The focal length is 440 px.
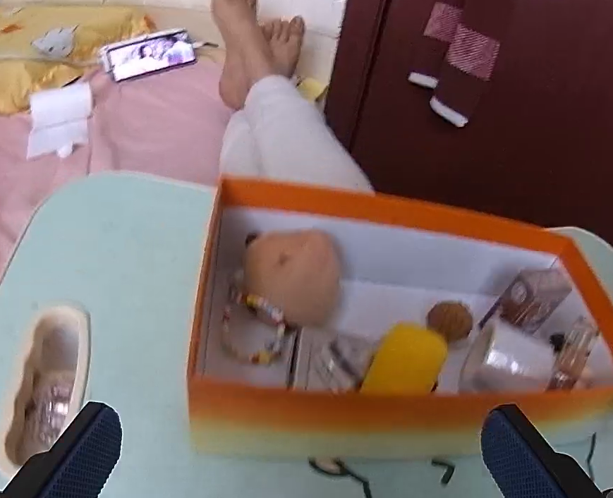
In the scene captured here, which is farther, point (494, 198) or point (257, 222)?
point (494, 198)

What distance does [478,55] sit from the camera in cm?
57.3

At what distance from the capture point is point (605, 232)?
74.3 centimetres

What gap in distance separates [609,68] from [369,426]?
754 mm

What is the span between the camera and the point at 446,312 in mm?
246

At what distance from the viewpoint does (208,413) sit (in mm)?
148

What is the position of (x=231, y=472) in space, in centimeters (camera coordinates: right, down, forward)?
(-3.3, 9.8, 17.2)

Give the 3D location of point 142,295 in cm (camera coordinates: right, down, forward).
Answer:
(-9.5, 2.6, 23.9)

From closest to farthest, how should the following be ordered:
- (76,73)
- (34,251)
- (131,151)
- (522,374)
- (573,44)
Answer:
(522,374) < (34,251) < (131,151) < (573,44) < (76,73)

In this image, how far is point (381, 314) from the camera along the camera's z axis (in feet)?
0.850

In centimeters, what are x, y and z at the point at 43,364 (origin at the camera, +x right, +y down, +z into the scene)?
(-14.4, 6.0, 19.9)

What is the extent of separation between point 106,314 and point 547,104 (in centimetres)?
75.3

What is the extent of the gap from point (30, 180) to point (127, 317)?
36.4 cm

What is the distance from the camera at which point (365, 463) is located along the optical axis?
0.616ft

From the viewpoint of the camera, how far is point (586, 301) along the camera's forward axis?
0.241 m

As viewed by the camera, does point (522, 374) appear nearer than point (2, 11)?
Yes

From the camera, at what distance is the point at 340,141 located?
0.829 metres

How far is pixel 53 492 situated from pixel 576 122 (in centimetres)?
84.4

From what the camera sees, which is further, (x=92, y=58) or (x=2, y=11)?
(x=2, y=11)

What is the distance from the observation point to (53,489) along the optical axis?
66mm

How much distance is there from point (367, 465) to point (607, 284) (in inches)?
13.02

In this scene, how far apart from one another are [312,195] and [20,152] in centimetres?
51.3

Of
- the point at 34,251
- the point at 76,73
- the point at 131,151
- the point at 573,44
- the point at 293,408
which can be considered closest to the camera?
the point at 293,408
